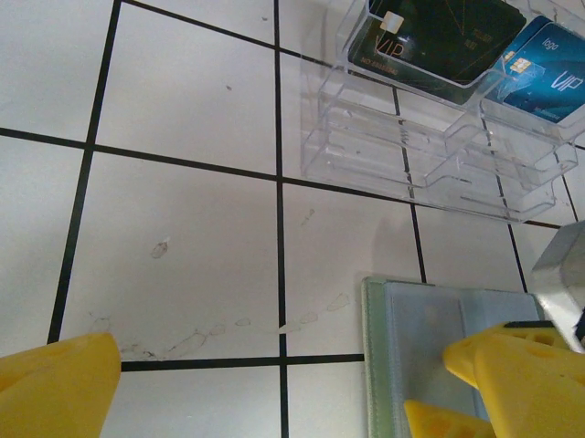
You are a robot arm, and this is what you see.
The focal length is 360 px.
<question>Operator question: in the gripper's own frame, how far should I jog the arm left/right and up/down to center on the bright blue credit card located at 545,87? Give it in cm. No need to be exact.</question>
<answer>right: 16 centimeters, up: 5 centimeters</answer>
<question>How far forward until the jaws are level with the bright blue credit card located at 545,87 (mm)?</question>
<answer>approx. 182 millimeters</answer>
